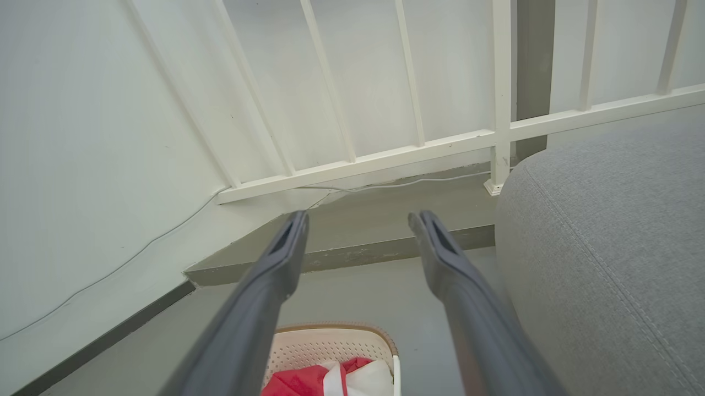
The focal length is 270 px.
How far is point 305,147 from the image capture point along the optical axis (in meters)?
1.007

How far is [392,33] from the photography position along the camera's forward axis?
0.805 m

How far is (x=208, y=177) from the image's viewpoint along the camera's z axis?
816mm

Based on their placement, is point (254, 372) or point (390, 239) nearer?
point (254, 372)

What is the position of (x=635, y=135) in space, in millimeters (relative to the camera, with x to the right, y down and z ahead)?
(373, -80, 341)

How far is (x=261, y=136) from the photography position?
0.886 meters

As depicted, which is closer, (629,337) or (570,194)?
(629,337)

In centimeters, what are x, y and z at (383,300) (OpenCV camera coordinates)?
(6.9, 24.9, 63.4)

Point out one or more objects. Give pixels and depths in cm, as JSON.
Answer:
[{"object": "basket", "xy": [330, 344], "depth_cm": 48.4}]

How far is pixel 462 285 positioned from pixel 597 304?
25.1 cm

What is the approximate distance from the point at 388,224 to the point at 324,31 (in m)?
0.619

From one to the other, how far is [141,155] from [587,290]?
92.6 centimetres

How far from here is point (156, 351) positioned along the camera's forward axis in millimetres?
689

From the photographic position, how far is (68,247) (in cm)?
63.9

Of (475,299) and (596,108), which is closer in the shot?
(475,299)

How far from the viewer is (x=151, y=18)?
0.637 m

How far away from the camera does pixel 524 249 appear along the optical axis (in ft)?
1.182

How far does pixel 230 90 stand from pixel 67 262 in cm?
62.7
